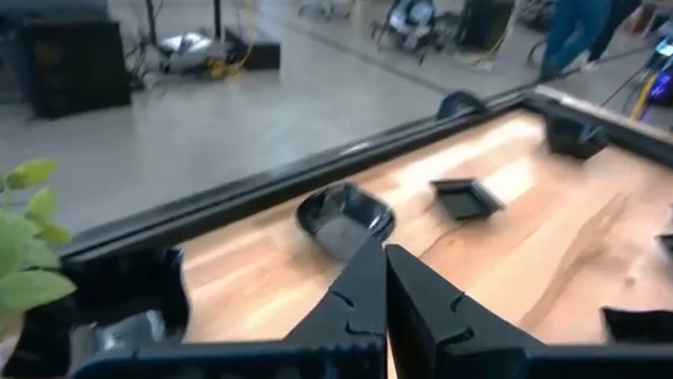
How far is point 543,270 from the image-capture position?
29.7 cm

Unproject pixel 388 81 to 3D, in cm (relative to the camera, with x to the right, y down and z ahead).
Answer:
(32.8, -67.7, 251.0)

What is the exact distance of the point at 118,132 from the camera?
1941 millimetres

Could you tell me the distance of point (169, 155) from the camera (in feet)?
5.947

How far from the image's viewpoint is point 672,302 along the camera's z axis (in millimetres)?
276

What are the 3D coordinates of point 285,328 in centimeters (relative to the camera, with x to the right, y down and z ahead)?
(-3.2, 8.7, 25.4)

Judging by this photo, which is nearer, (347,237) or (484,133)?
(347,237)

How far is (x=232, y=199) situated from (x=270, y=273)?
0.287 feet

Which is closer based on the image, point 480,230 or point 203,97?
point 480,230

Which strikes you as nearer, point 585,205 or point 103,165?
point 585,205

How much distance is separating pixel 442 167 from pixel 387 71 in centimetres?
237.0

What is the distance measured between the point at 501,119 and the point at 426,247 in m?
0.246

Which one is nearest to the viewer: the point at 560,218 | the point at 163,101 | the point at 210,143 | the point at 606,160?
the point at 560,218

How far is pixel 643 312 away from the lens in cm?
26.5

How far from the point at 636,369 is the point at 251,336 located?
0.240 metres

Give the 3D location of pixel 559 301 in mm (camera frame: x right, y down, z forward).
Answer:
(156, 79, 275)

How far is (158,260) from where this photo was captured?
28.2 cm

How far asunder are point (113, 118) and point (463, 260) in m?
2.139

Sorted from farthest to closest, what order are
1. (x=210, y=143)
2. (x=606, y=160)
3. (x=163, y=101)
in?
(x=163, y=101) > (x=210, y=143) > (x=606, y=160)

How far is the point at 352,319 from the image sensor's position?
0.213 ft

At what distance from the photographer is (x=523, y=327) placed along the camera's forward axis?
0.258m

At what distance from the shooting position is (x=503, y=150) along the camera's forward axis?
0.424 m

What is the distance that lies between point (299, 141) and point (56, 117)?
1209 millimetres
